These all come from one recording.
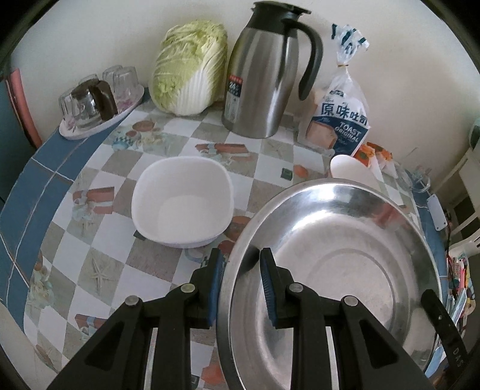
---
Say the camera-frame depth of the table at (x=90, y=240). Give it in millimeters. Roughly 197 millimetres.
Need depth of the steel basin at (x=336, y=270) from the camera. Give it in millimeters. Roughly 135 millimetres.
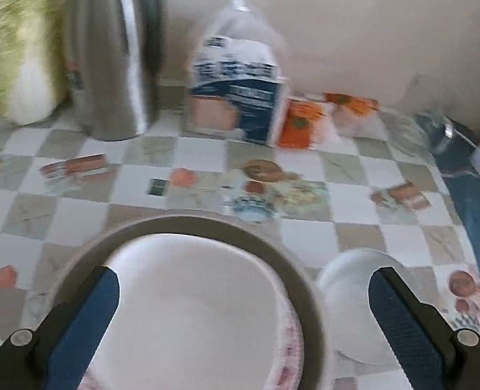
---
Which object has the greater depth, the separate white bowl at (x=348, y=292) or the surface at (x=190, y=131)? The surface at (x=190, y=131).
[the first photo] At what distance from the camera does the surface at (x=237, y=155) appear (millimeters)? Roughly 318 millimetres.
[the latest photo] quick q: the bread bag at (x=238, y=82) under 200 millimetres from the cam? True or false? False.
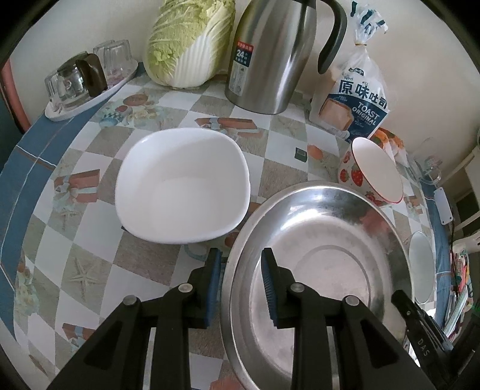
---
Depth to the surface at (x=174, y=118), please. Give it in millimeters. Roughly 252 millimetres.
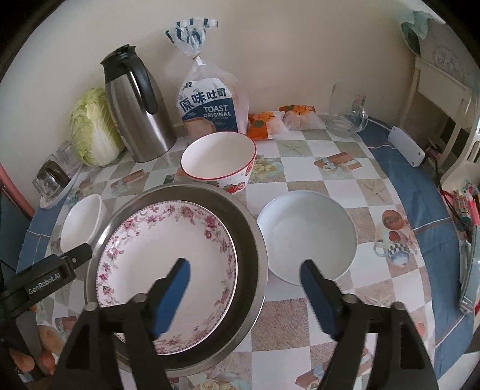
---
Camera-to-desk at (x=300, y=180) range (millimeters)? Roughly 299 millimetres.
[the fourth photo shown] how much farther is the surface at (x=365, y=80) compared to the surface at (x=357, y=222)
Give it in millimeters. Roughly 94 millimetres.
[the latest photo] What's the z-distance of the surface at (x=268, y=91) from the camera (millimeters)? Roughly 407 millimetres.
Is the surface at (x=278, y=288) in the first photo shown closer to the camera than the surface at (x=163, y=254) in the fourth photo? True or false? True.
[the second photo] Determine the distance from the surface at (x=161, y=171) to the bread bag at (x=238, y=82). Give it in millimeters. Roughly 146 millimetres.
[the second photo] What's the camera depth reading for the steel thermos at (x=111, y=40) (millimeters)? Roughly 325 millimetres.
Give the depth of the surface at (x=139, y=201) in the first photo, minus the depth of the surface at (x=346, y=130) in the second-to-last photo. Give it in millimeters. -107 millimetres.
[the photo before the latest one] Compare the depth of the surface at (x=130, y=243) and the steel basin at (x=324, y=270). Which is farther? The surface at (x=130, y=243).
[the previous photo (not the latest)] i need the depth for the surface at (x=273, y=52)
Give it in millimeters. Roughly 197 millimetres.
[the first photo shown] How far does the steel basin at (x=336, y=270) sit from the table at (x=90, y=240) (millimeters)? Roughly 303 millimetres.
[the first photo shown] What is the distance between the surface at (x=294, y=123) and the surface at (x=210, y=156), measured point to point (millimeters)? Roughly 246 millimetres.
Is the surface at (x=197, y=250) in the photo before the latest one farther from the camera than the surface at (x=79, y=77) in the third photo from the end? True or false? False.
